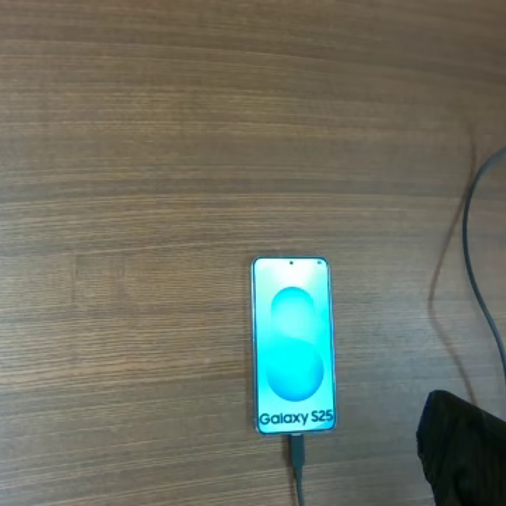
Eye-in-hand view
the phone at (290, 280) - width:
7 cm
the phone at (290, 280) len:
14 cm
